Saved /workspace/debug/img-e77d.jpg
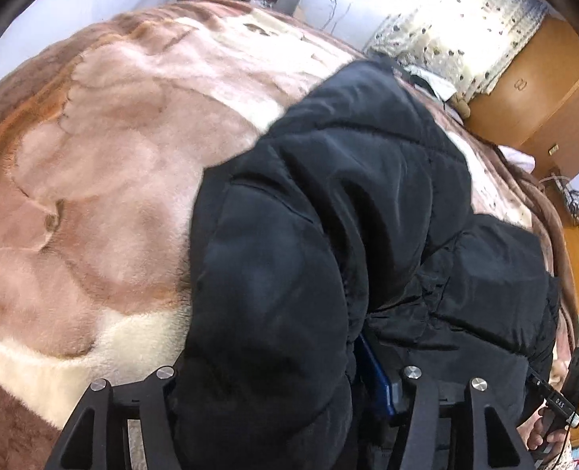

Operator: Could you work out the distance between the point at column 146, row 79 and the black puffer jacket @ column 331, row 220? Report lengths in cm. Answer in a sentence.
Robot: The Euclidean distance from the point at column 146, row 79 to the black puffer jacket @ column 331, row 220 measures 28.2 cm.
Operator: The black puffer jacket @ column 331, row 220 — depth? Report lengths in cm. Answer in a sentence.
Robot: From where the picture was taken, the black puffer jacket @ column 331, row 220 is about 9.0 cm away.
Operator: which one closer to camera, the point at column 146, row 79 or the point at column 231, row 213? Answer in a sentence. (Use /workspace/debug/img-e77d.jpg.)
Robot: In the depth comparison of the point at column 146, row 79 and the point at column 231, row 213, the closer one is the point at column 231, row 213.
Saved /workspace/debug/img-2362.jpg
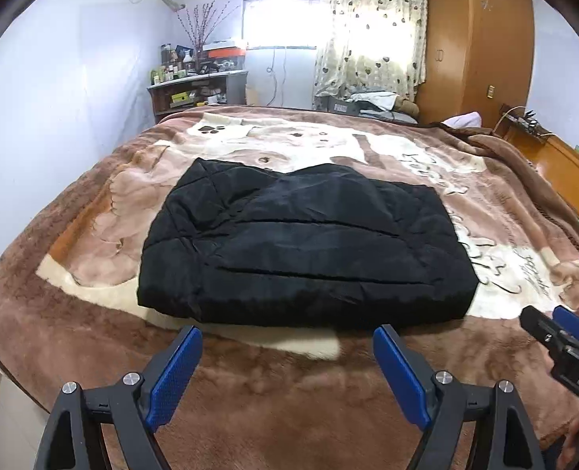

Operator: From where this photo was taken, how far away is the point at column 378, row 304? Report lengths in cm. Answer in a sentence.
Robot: The depth of the point at column 378, row 304 is 27.6 cm.
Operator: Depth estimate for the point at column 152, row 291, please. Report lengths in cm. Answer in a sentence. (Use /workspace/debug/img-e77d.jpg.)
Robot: By my estimate, the point at column 152, row 291 is 14.2 cm from the camera.
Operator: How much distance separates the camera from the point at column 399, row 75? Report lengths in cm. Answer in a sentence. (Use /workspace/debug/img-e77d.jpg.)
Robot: The range from the camera to the point at column 399, row 75 is 123.3 cm.
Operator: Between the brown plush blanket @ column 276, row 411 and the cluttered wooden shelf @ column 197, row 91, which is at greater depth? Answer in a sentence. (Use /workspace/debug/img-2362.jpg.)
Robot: In terms of distance to the camera, between the brown plush blanket @ column 276, row 411 and the cluttered wooden shelf @ column 197, row 91 the larger belongs to the cluttered wooden shelf.
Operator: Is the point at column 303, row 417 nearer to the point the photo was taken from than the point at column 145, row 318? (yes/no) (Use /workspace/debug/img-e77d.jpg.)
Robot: yes
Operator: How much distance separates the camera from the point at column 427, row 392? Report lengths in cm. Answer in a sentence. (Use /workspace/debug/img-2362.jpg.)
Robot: The point at column 427, row 392 appears at a camera distance of 5.9 cm.
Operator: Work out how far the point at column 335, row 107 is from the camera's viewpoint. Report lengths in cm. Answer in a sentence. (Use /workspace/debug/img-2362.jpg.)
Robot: In camera coordinates, the point at column 335, row 107 has a depth of 168.5 cm.
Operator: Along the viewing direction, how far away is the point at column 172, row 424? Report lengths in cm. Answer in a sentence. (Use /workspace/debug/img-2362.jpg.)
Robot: The point at column 172, row 424 is at a depth of 18.0 cm.
